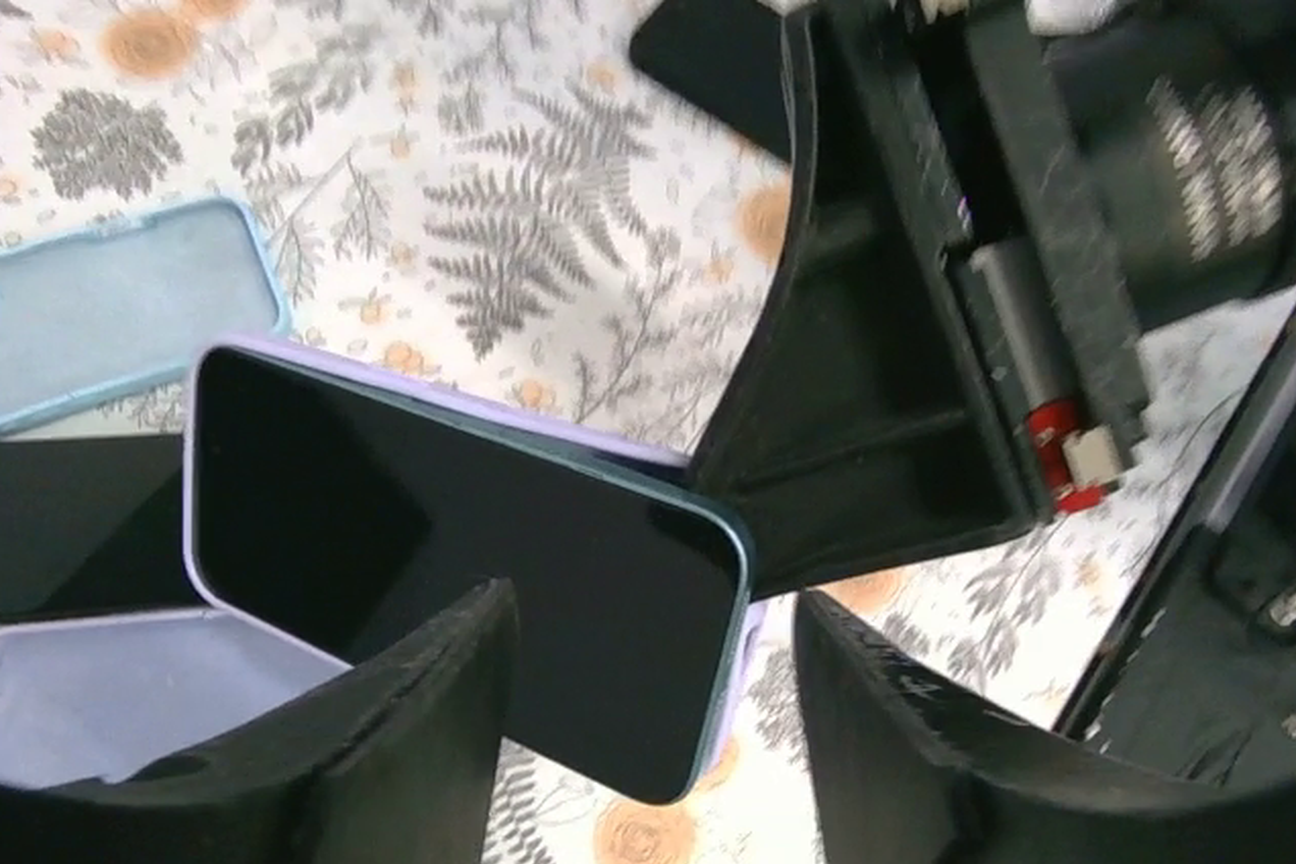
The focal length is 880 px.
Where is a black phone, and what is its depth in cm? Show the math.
Position in the image: (45, 518)
Opposite edges: (43, 441), (52, 618)
Size in pixels = sqrt((52 - 43)^2 + (618 - 441)^2) = 177 px
Actual size: about 7.1 cm
Depth = focal length * actual size / size in pixels = 880 * 7.1 / 177 = 35.3 cm
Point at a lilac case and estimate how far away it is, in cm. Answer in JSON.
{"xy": [579, 439], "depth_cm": 18.2}
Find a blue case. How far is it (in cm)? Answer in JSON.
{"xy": [51, 327], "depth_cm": 36.3}
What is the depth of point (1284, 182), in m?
0.142
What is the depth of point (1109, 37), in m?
0.151
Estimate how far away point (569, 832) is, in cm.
33.9
